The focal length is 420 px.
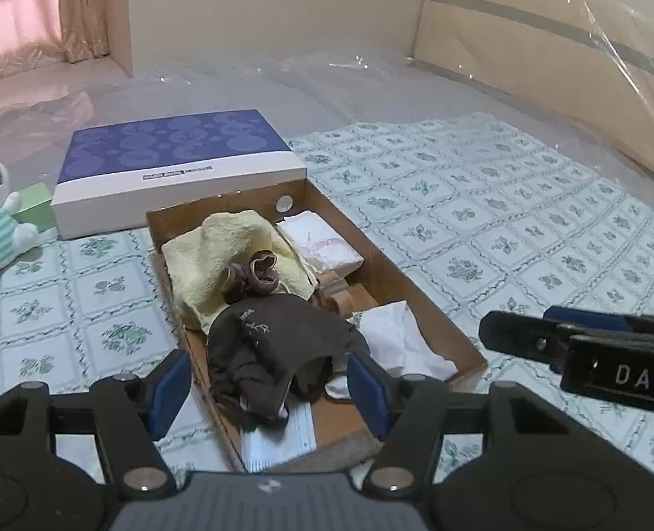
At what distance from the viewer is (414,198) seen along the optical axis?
0.654 m

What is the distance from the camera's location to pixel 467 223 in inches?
24.14

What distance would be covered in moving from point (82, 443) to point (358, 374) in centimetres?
27.6

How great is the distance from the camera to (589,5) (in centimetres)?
102.3

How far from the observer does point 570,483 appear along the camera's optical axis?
0.055 meters

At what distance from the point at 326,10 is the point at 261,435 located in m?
1.536

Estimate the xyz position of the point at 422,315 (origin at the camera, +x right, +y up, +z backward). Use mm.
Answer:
(92, -48, -397)

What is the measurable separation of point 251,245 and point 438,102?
0.947 metres

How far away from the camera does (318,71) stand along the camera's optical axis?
125.8 cm

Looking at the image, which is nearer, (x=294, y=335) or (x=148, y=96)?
(x=294, y=335)

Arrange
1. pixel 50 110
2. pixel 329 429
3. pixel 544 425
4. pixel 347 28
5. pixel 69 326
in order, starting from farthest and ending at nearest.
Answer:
pixel 347 28, pixel 50 110, pixel 69 326, pixel 329 429, pixel 544 425

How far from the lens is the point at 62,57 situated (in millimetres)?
1484

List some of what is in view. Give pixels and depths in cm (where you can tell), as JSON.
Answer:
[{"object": "plastic sheeting", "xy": [620, 34]}, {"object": "cardboard box", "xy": [400, 288], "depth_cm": 41.9}]

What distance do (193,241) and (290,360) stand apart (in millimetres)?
202

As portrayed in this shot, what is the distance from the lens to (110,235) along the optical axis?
512 millimetres

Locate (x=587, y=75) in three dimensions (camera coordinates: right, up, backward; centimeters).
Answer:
(91.1, 62.3, -112.9)

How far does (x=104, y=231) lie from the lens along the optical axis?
51.1 centimetres

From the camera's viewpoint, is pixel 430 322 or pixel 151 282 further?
pixel 151 282
